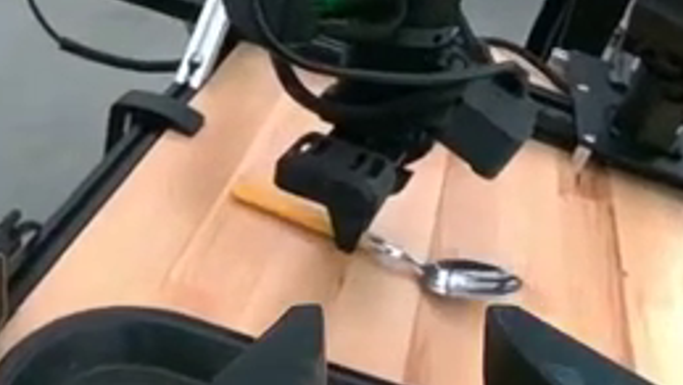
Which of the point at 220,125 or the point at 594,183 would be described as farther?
the point at 594,183

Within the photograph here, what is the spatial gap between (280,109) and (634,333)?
1.005 ft

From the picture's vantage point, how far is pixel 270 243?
20.69 inches

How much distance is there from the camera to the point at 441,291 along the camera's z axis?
0.528 m

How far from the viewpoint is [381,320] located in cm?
49.4

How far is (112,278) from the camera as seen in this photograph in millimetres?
461

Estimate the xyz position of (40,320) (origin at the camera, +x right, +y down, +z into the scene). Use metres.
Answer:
(-0.148, 0.063, 0.420)

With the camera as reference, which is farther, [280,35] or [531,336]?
[280,35]

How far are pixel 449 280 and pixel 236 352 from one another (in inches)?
6.61

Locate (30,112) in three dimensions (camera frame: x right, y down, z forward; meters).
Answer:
(-0.789, -0.204, 2.159)

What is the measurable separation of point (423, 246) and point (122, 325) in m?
0.226

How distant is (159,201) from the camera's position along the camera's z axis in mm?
532

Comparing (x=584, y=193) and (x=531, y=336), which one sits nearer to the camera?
(x=531, y=336)

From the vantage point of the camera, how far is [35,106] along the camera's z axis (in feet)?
7.181

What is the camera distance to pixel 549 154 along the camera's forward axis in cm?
72.6

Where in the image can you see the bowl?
(478, 275)

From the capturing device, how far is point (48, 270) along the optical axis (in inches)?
17.91

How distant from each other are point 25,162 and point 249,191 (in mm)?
1584
